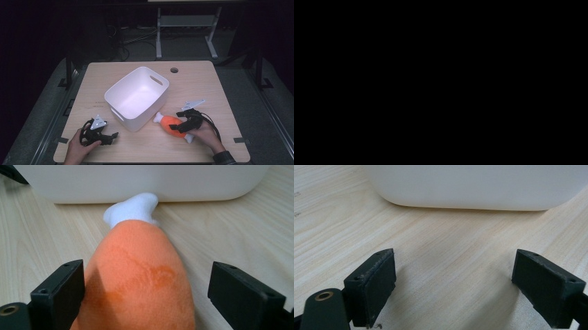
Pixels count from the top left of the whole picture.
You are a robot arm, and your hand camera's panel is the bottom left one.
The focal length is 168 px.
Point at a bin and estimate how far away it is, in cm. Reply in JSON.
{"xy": [140, 180], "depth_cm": 15.4}
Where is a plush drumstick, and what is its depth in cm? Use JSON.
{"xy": [140, 289], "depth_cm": 8.5}
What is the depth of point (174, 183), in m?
0.15
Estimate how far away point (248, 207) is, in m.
0.16
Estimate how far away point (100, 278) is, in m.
0.09
